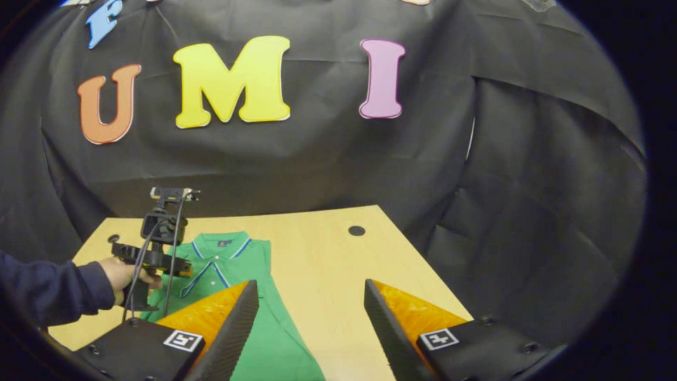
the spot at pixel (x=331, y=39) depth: 55 centimetres
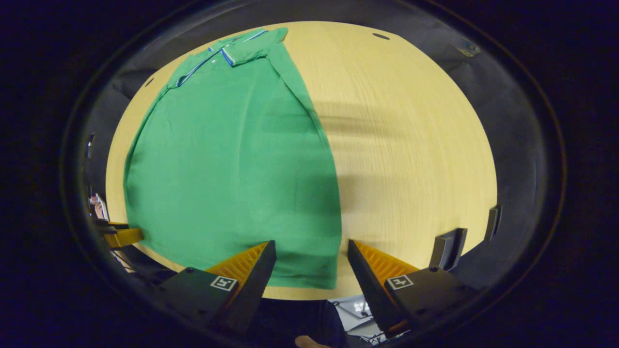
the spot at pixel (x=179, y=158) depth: 14 centimetres
